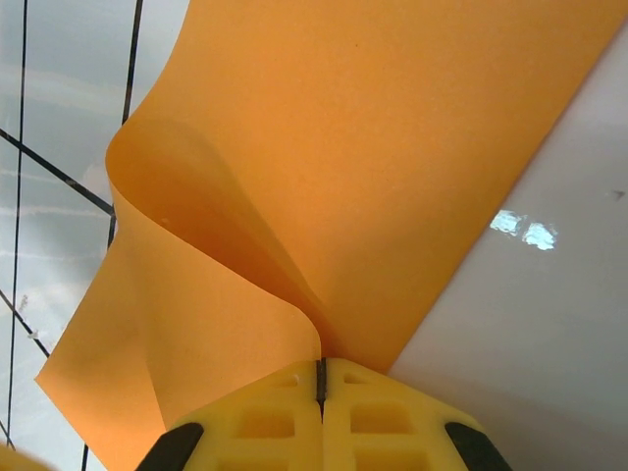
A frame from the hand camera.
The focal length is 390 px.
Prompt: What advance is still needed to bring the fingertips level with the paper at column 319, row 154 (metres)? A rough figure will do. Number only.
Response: 0.02

